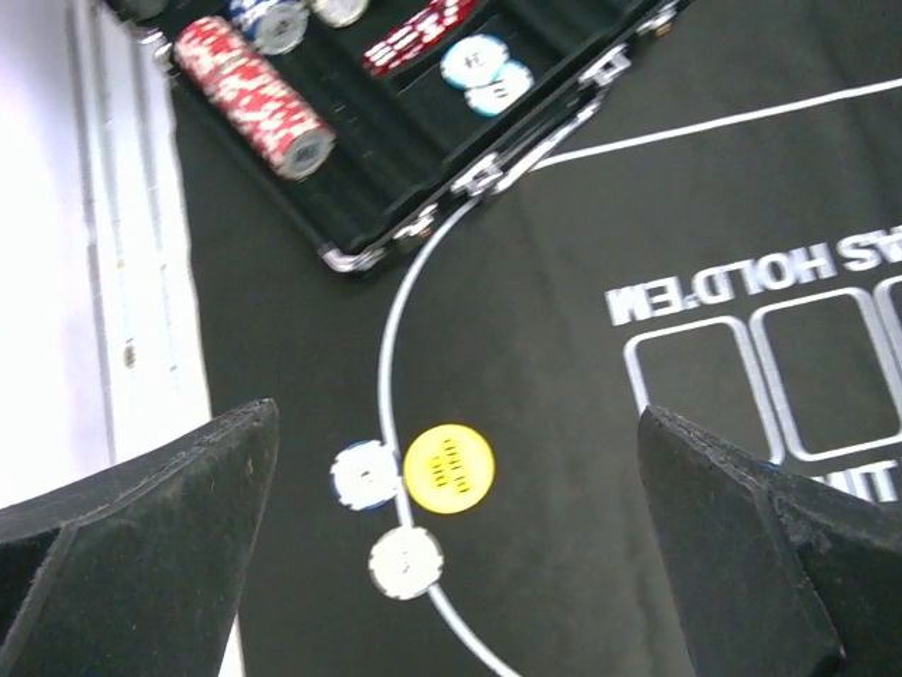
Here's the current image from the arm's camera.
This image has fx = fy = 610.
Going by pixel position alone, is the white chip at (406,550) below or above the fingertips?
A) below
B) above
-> A
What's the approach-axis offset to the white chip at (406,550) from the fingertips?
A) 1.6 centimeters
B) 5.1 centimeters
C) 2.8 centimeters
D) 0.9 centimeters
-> B
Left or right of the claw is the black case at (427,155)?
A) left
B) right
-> A
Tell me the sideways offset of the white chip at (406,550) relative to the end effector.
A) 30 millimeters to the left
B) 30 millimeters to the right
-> A
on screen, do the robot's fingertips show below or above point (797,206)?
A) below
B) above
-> A
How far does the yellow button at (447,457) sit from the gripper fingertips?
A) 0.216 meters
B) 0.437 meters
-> A
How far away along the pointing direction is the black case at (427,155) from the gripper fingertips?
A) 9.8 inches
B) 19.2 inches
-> A
